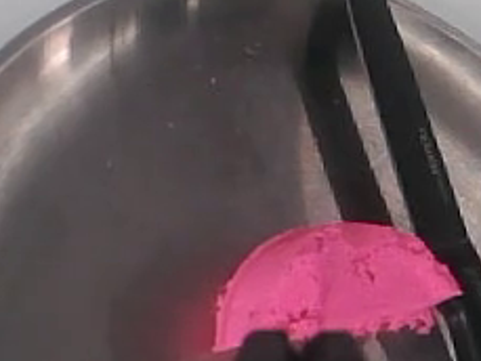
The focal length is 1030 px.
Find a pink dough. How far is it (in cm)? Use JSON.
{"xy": [328, 278], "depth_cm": 25.8}
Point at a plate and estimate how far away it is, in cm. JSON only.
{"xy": [179, 116], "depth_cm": 28.6}
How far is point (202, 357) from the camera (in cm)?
26.0
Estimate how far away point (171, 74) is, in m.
0.289
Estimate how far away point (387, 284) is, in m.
0.266
